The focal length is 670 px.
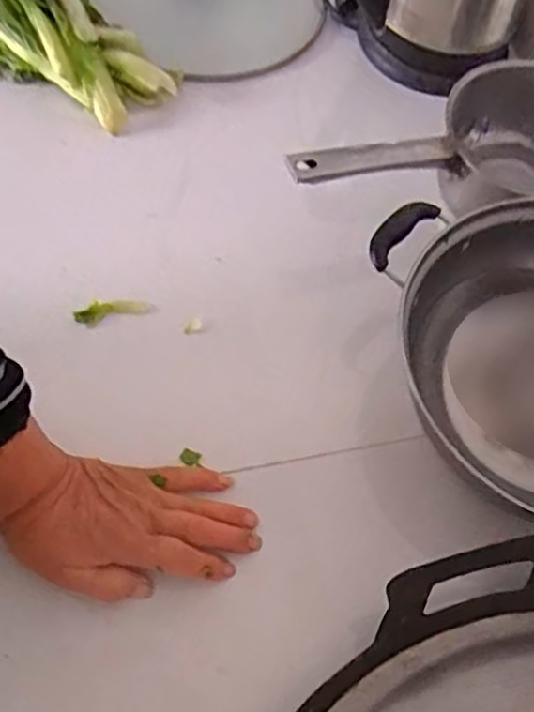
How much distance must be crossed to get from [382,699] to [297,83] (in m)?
0.556

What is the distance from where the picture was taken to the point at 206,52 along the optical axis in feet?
2.425

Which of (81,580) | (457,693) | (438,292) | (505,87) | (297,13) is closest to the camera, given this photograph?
(457,693)

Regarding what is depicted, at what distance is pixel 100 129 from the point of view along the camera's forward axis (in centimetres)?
64.4

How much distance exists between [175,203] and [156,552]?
313mm

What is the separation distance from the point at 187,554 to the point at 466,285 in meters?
0.304

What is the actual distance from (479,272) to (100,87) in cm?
36.1

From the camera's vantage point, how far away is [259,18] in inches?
28.48

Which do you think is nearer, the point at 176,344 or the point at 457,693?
the point at 457,693

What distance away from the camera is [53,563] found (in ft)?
1.334

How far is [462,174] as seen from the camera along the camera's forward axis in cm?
55.6

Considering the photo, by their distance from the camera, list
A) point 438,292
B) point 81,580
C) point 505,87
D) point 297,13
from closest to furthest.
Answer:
point 81,580 → point 438,292 → point 505,87 → point 297,13

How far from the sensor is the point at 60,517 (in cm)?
41.1

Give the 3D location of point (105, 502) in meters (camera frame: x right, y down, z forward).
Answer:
(-0.101, 0.094, 0.423)

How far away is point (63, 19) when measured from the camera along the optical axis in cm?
63.6

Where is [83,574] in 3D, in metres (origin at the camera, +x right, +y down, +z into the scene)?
(-0.113, 0.136, 0.408)

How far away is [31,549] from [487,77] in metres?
0.533

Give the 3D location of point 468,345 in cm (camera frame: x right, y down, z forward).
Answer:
(16.2, -0.7, 52.5)

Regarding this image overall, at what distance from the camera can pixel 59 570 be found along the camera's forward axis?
406mm

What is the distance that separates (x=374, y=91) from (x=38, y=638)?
1.885 feet

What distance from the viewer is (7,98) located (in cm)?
65.9

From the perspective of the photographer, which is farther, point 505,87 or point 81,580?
point 505,87

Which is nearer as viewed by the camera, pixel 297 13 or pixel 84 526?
pixel 84 526
